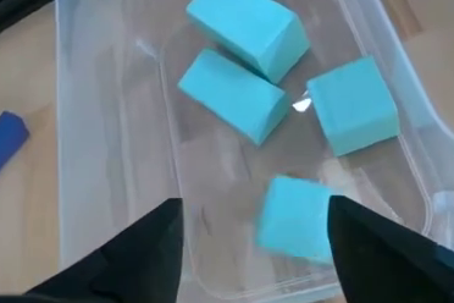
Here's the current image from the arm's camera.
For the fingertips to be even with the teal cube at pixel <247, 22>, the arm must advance 11.5 centimetres.
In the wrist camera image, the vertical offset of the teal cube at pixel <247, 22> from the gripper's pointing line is 4.4 centimetres up.
